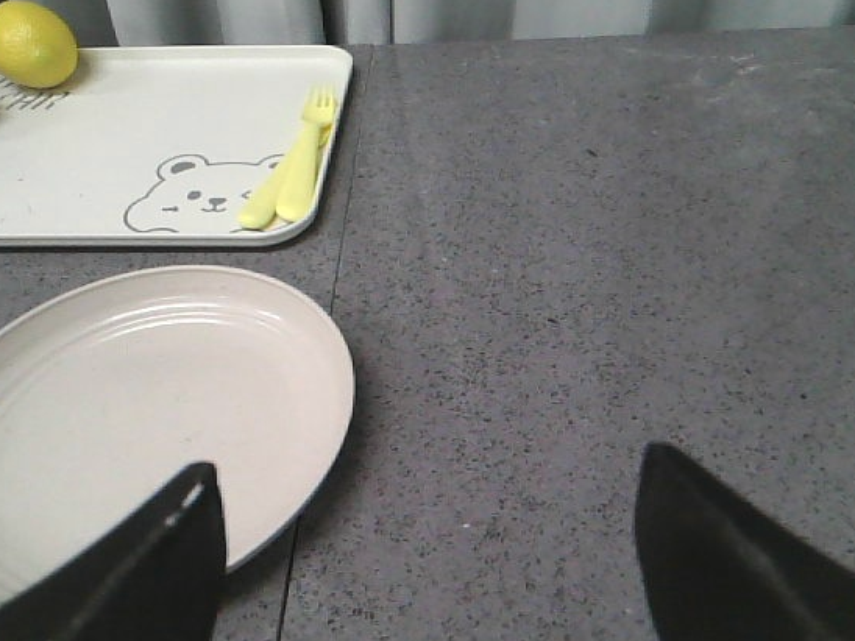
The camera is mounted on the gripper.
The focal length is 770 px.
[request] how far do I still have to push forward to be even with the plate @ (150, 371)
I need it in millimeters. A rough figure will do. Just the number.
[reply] 260
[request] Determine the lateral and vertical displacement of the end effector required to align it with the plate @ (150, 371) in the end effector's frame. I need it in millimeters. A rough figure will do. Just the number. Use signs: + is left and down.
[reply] [+146, +103]
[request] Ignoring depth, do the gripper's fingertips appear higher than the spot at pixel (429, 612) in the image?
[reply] yes
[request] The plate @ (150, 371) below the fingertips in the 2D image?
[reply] no
